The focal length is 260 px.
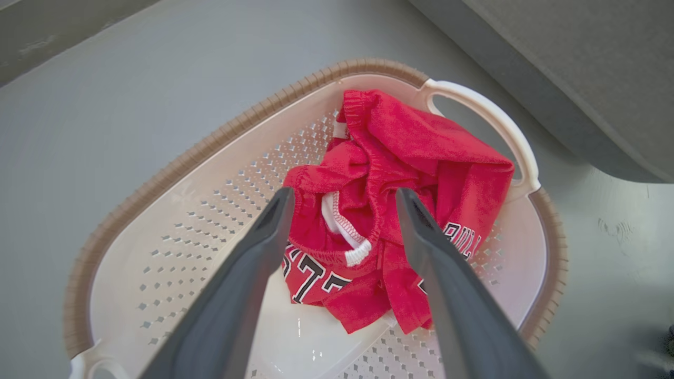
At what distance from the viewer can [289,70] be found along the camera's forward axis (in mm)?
344

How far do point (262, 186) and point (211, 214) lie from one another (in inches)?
2.02

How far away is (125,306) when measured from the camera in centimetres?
16.2

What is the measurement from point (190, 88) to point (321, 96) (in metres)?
0.213

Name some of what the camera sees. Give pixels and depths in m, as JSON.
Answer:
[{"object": "glossy perforated plastic basket", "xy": [174, 231], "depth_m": 0.190}]

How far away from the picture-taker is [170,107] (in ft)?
1.013

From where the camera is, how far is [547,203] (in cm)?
16.5

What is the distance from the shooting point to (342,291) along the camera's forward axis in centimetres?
21.8

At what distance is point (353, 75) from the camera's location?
0.632 ft

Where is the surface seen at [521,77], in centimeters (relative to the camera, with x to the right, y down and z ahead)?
(20.1, -11.3, 27.5)

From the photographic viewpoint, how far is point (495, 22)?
25.0 cm

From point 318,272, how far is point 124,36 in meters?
0.394

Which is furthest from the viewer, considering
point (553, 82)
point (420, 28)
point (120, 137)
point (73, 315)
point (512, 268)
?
point (420, 28)

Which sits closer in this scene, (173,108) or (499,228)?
(499,228)

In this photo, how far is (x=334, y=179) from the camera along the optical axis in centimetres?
16.9

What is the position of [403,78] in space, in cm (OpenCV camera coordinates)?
(4.9, -7.5, 18.7)

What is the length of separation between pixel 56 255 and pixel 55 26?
285 millimetres

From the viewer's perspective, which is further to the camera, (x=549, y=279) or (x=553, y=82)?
(x=553, y=82)
